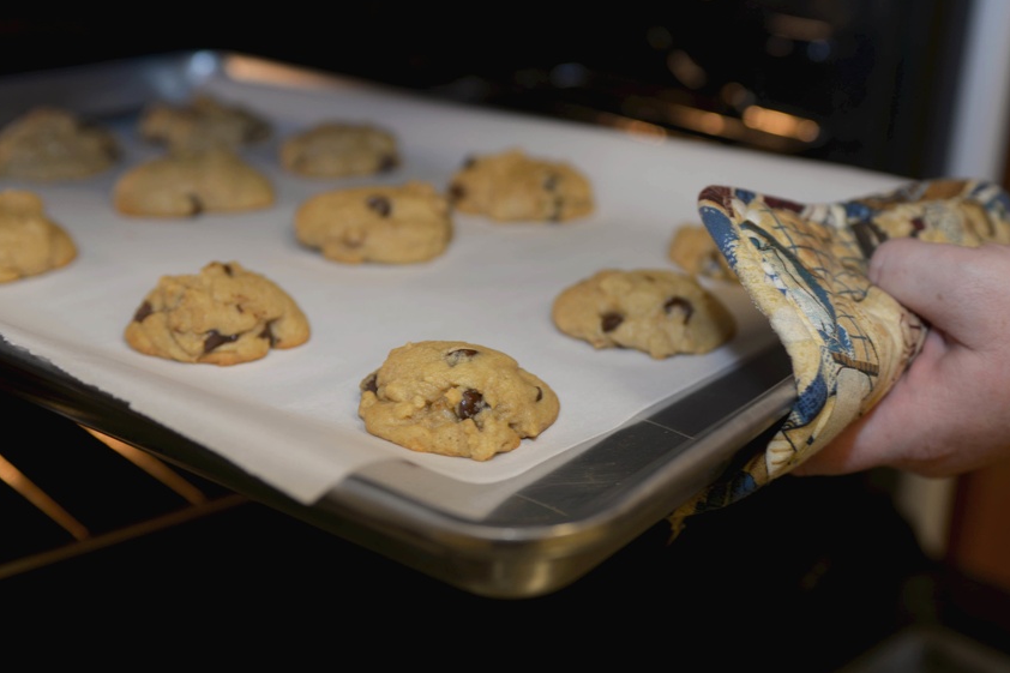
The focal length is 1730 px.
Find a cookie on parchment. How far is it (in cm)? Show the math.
Location: (455, 401)
Opposite edges: (361, 394), (558, 408)
Size in pixels = √((558 - 361)² + (408 - 394)²) = 197 px
Actual size ≈ 6.8 cm
Depth = focal length × actual size / size in pixels = 1730 × 6.8 / 197 = 59.7 cm
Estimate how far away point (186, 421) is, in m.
0.53
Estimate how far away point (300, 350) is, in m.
0.67
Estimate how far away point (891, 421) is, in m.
0.64
